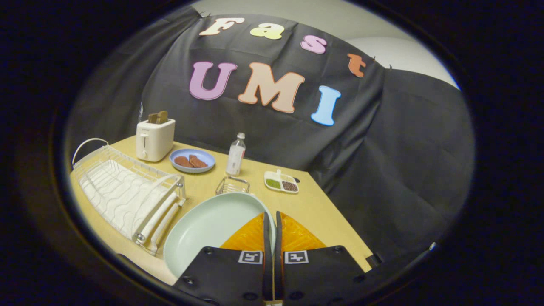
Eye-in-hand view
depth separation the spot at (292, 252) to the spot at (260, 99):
27.7 inches
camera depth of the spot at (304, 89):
30.7 inches
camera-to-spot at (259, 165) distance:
30.3 inches
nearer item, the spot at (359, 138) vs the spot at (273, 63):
The spot at (273, 63)
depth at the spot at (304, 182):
29.1 inches
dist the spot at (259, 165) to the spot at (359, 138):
31.6 inches
